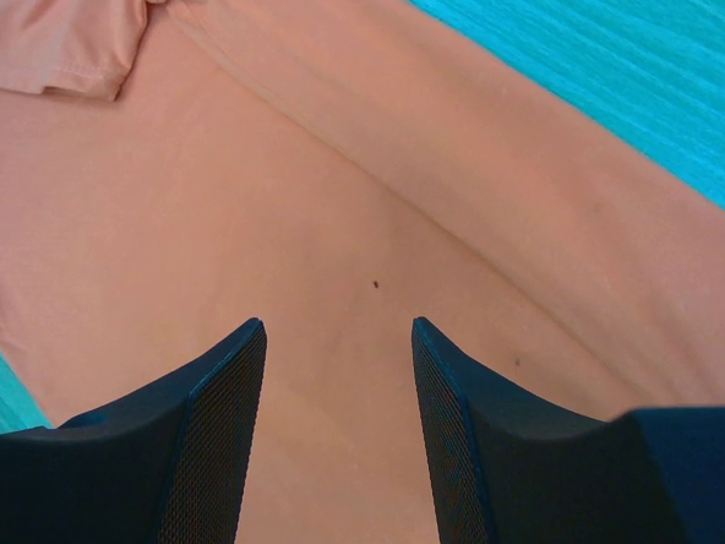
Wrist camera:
I need to know: is the spot at (235, 126) over 60 centimeters from the camera? (Y/N)

N

How far does the spot at (7, 409) lie from the point of view of this shot (centimeters)? Just the number.

33.9

Give me the range from the camera to the spot at (153, 212). In centimeters, please. Just the number.

29.8

Need depth of the spot at (521, 161) from the camera. In centimeters, please. Just the number.

23.5

Check which of the spot at (123, 279) and the spot at (440, 168) is farther from the camera.

spot at (123, 279)

What depth would a depth sensor at the camera report for the spot at (366, 509) (centimeters)? Just the number.

26.2

